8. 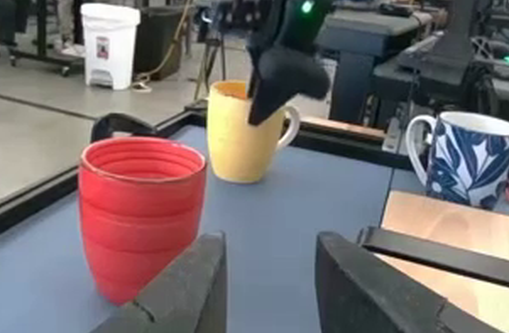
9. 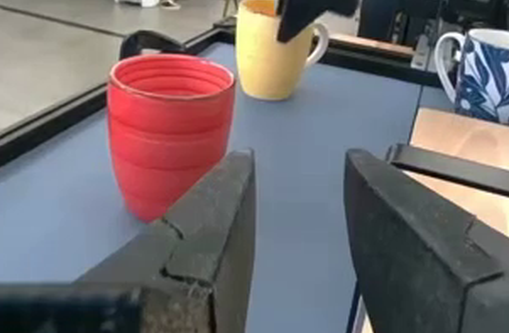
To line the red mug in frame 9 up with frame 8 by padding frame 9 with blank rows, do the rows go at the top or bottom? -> Top
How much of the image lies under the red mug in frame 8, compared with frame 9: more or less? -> Less
